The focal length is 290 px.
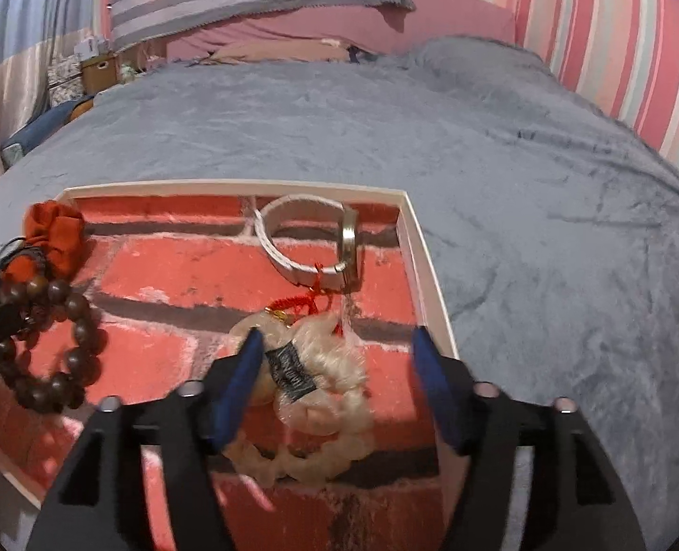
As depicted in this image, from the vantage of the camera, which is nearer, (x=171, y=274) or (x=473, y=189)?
(x=171, y=274)

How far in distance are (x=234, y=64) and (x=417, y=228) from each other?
1.164 metres

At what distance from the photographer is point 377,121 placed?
1.383 ft

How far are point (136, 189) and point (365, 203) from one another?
193 mm

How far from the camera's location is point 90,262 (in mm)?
170

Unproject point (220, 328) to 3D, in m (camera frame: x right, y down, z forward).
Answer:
(-0.067, 0.031, 0.154)

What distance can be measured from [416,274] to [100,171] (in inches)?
15.88

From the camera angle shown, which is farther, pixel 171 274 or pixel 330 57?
pixel 330 57

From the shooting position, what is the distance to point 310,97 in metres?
0.498

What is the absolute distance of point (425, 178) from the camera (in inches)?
11.76

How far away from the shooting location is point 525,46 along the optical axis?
3.220 ft

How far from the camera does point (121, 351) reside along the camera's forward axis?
132mm

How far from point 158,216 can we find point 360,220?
0.173 m

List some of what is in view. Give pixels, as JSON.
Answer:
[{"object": "pale bead bracelet", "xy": [317, 394]}]

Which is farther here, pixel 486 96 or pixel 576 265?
pixel 486 96

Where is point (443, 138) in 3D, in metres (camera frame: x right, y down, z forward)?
(0.165, -0.214, 0.402)

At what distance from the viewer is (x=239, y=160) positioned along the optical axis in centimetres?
28.9

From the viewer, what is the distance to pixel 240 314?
6.41 inches
